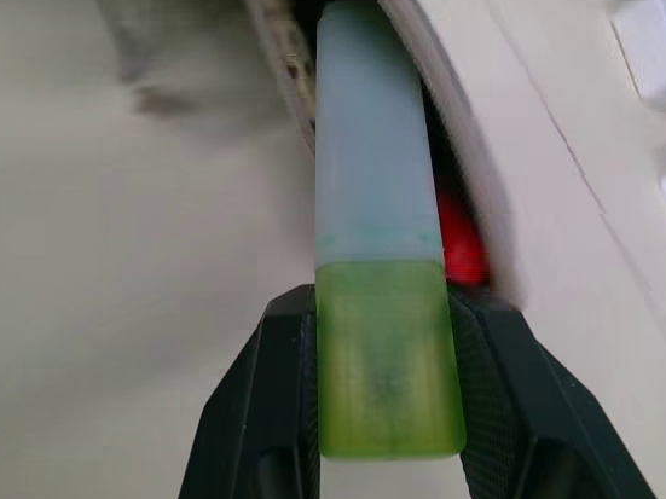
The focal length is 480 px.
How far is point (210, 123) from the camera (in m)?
0.16
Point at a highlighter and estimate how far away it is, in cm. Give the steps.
Position in the image: (378, 260)
Opposite edges: (315, 232), (439, 227)
Size in the image = √((439 - 315)² + (232 - 227)²) = 124 px
True size ≈ 2.4 cm
Depth = focal length × true size / size in the image = 480 × 2.4 / 124 = 9.3 cm
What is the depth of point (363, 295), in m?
0.08
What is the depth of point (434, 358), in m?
0.08
